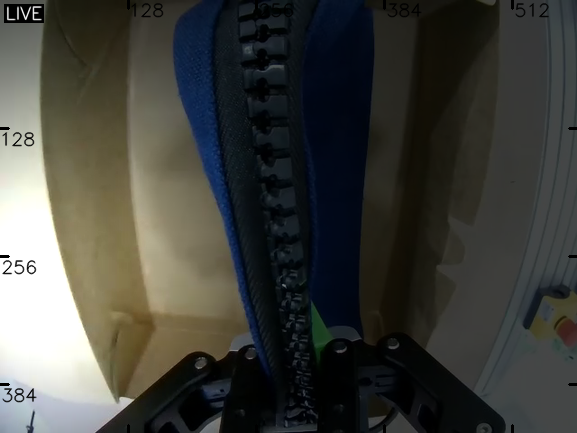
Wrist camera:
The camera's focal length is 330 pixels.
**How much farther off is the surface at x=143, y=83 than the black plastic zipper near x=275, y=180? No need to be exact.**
104 mm

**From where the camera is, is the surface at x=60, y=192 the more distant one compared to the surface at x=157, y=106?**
no

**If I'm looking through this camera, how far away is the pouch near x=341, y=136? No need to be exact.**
180 mm

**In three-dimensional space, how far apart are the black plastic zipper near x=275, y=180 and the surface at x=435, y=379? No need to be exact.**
80 mm

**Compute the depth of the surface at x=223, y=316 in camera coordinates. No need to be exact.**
248 mm

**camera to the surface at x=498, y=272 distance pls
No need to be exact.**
243 mm

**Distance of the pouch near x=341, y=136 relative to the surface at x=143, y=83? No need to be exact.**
127 mm

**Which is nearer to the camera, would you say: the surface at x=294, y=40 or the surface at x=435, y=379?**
the surface at x=294, y=40

